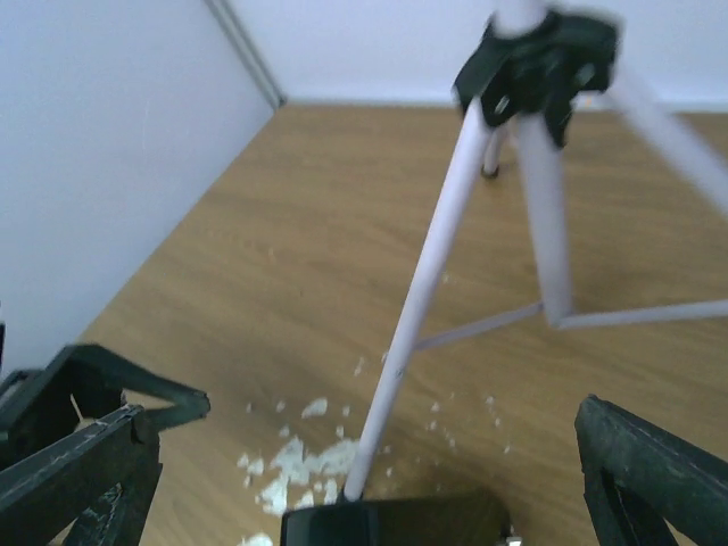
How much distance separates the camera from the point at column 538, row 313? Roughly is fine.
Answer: 15 inches
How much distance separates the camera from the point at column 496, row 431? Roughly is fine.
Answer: 13 inches
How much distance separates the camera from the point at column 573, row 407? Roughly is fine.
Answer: 13 inches
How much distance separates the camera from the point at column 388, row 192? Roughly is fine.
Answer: 22 inches
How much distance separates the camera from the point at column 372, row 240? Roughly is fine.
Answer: 20 inches
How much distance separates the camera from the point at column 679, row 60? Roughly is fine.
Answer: 17 inches
